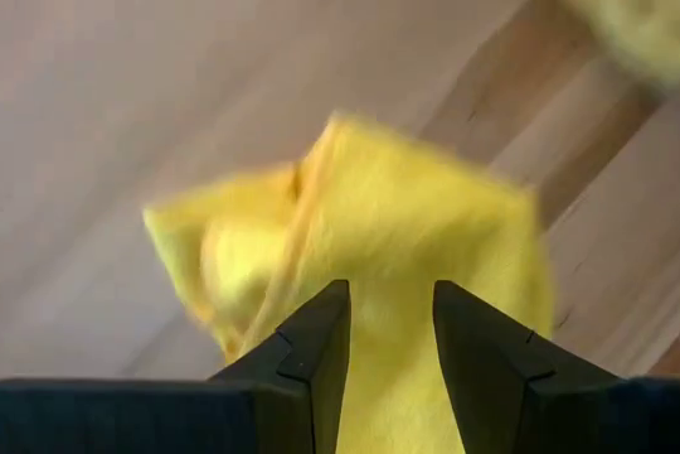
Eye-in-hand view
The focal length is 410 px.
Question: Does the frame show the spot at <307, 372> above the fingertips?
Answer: No

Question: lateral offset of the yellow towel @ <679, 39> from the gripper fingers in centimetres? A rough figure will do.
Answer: 13 cm to the right

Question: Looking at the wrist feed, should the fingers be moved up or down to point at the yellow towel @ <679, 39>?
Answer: Up

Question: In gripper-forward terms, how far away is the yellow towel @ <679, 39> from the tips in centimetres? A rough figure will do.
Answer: 10 cm

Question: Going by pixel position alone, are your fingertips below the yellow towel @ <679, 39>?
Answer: Yes

